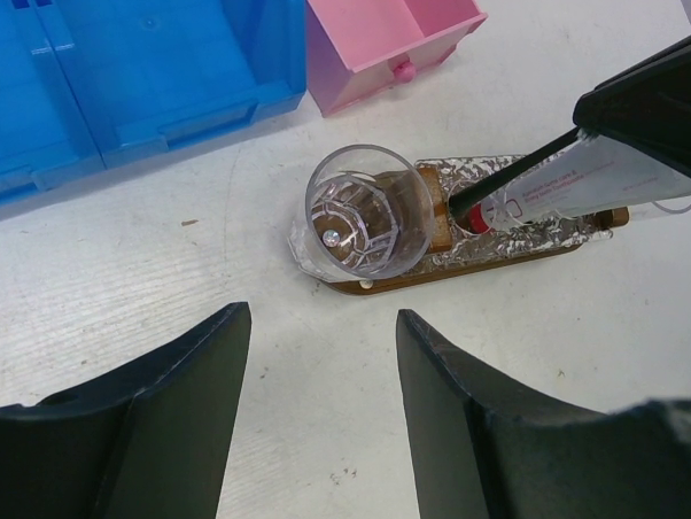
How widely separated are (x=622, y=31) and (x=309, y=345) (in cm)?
55.2

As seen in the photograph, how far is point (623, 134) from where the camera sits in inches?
7.75

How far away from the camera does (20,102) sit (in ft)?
1.04

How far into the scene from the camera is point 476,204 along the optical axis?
0.33 m

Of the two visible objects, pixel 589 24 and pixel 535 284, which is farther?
pixel 589 24

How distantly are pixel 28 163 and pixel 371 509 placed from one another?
347 mm

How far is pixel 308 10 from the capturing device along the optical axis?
339 millimetres

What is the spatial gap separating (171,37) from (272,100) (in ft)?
0.38

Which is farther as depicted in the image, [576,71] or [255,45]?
[576,71]

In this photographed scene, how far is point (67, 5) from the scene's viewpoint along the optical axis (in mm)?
339

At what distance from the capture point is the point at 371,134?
41.6 cm

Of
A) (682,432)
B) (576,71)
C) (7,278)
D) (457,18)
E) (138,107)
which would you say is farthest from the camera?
(576,71)

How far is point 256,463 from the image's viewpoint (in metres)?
0.33

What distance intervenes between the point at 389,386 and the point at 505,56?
1.212ft

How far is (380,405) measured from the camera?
0.38m

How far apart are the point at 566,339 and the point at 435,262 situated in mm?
229

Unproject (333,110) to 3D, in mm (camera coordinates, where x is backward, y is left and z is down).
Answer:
(-398, 11, -130)

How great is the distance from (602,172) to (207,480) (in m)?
0.27

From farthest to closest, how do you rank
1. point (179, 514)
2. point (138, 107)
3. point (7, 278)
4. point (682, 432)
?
point (138, 107) → point (7, 278) → point (179, 514) → point (682, 432)

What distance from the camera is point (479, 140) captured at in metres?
0.46

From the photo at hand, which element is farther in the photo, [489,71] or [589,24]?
[589,24]

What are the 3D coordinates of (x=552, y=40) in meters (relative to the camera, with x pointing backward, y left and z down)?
(-0.519, -0.237, -0.250)

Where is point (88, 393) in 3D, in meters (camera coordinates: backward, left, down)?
(-0.076, 0.044, 0.023)
